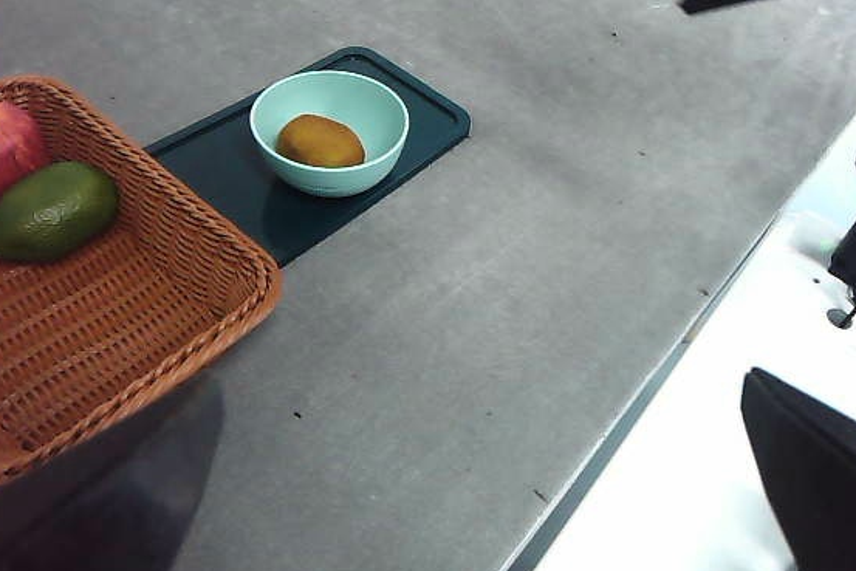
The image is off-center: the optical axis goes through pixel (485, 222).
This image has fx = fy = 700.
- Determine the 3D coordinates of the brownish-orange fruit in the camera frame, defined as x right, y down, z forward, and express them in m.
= (-0.126, -0.062, 0.543)
